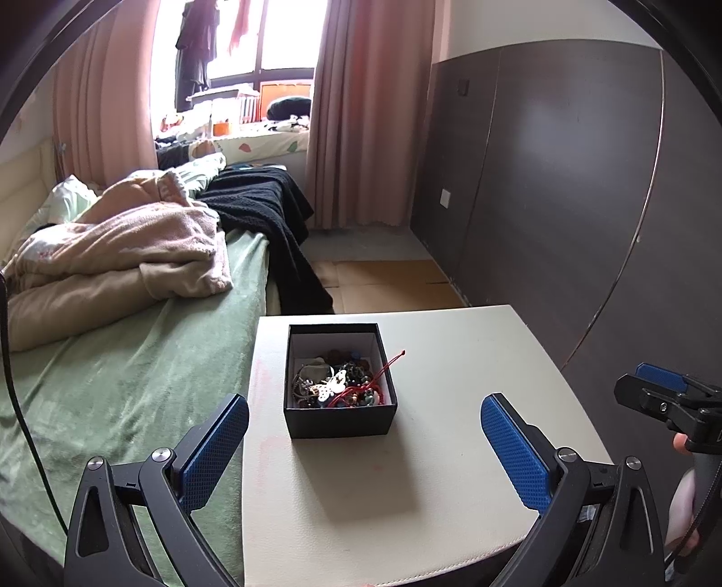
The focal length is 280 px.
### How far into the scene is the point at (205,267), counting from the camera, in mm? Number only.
435

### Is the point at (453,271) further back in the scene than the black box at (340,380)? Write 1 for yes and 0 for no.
1

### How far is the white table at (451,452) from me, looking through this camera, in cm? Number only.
25.7

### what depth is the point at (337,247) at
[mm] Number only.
1541

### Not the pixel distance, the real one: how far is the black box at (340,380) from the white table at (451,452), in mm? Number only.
142

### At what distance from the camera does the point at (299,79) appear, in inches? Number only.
64.9

